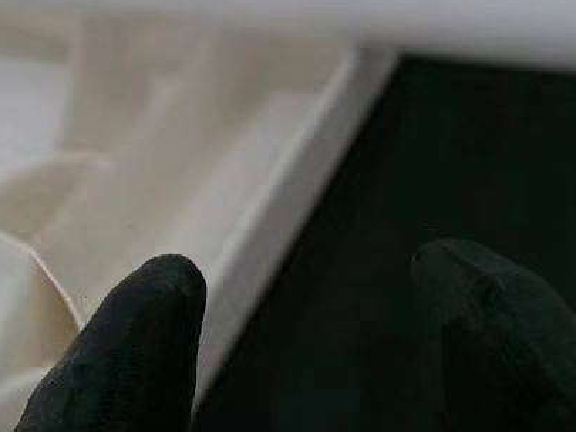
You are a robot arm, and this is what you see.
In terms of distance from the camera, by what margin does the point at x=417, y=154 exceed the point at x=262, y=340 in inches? 1.5 inches
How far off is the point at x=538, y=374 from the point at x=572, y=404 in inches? 0.2 inches
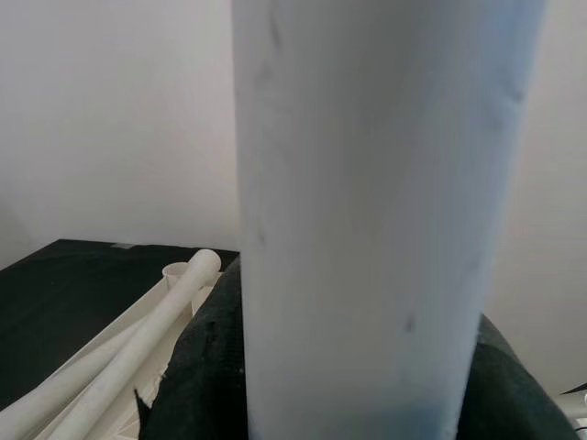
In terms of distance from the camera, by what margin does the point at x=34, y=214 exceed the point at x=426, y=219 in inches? 31.3 inches
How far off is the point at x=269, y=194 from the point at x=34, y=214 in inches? 39.0 inches
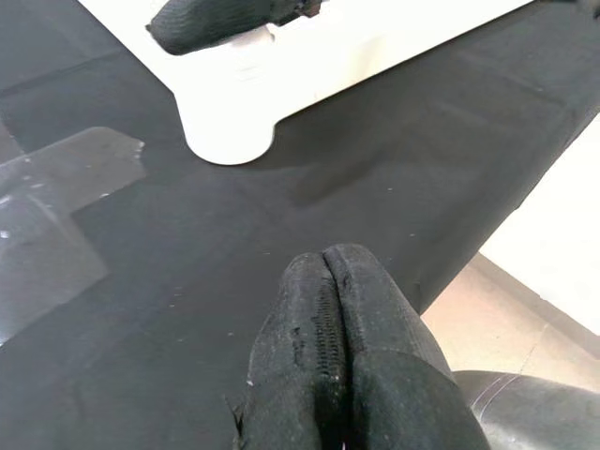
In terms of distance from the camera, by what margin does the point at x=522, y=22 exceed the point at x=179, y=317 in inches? 9.5 inches
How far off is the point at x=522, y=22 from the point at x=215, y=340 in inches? 19.3 inches
